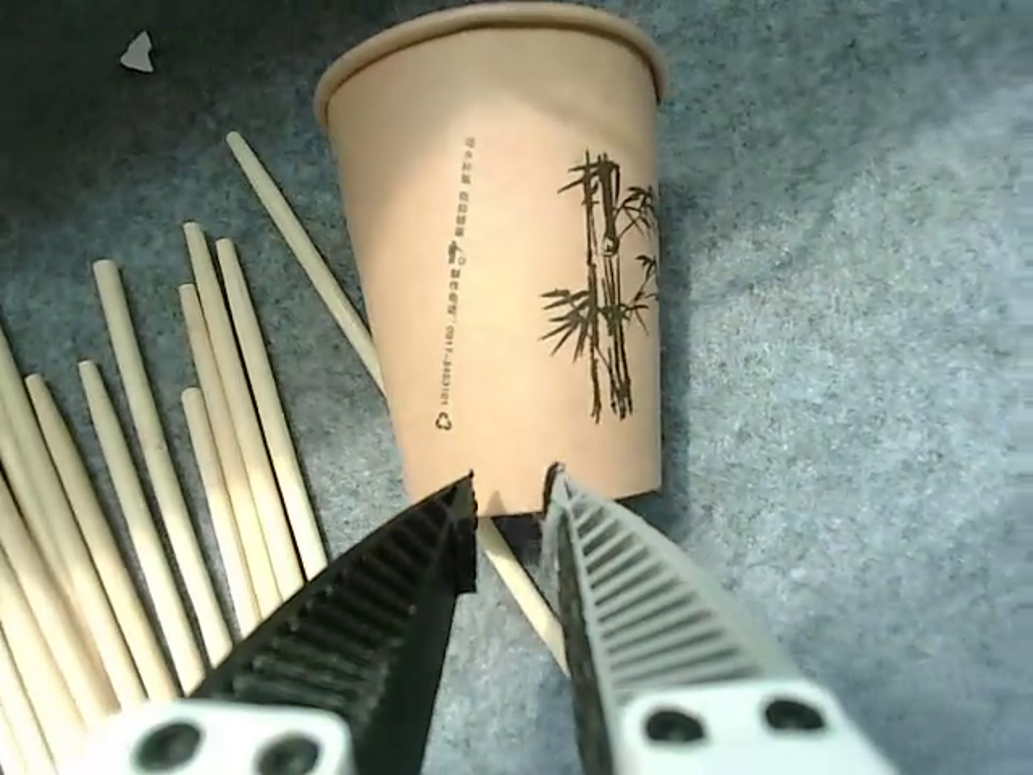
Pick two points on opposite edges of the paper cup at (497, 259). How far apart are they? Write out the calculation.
Actual size ≈ 6.3 cm
Edge pixels: (360, 282), (656, 234)
Size in pixels = sqrt((656 - 360)^2 + (282 - 234)^2) = 300 px
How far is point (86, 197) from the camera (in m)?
0.20
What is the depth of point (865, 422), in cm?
18.4
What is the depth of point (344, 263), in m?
0.20
